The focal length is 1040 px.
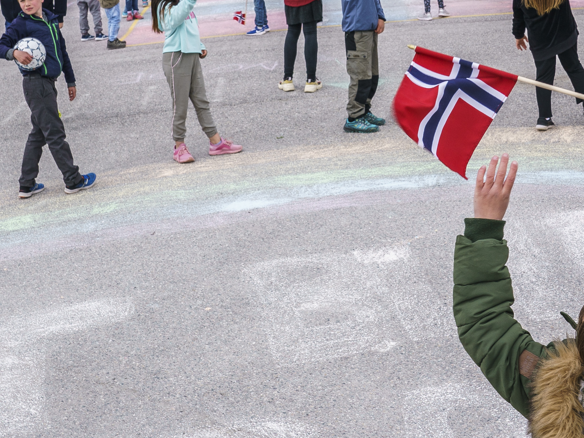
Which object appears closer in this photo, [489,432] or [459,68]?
[459,68]

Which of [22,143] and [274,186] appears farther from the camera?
[22,143]

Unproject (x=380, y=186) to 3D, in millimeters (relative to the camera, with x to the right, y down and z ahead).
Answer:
(712, -265, 8383)

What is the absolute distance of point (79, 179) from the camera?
8.89 metres

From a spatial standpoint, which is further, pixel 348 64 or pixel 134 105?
pixel 134 105

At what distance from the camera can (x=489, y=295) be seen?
2.70m

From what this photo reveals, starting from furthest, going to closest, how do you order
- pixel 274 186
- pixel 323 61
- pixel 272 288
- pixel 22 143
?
pixel 323 61 > pixel 22 143 > pixel 274 186 > pixel 272 288

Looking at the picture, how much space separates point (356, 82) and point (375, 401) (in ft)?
17.9

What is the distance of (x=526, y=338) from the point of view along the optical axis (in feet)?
8.75

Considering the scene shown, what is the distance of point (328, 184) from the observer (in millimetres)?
8530

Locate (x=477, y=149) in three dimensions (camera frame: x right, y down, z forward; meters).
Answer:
(1.59, -0.60, 8.87)

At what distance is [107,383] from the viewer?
5.55m

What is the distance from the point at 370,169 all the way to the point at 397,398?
3936mm

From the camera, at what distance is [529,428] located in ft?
8.29

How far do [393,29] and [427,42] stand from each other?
4.59ft

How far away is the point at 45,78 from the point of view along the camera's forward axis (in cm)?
861

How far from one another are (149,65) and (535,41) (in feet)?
21.6

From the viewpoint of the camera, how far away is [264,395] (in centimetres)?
528

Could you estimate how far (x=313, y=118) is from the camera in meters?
10.7

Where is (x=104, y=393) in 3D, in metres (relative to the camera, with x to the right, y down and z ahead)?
(-0.97, 0.90, 5.45)

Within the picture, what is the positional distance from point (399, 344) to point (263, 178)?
342 centimetres

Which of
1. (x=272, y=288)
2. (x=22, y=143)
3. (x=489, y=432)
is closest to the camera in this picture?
(x=489, y=432)

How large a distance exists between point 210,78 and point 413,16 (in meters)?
4.45
